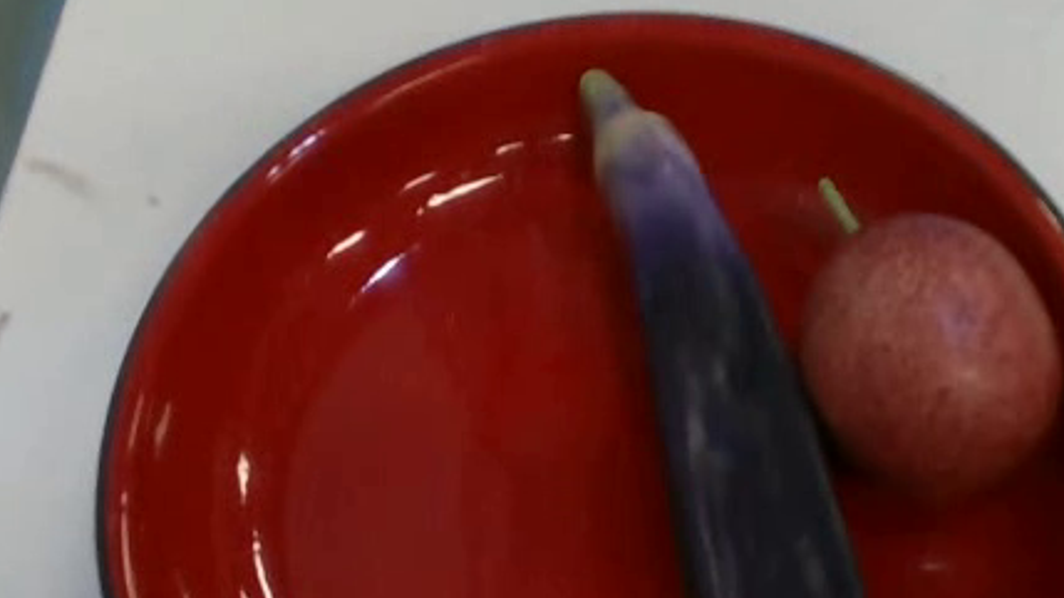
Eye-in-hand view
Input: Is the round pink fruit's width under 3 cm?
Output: no
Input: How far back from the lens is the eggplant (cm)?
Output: ~33.4 cm
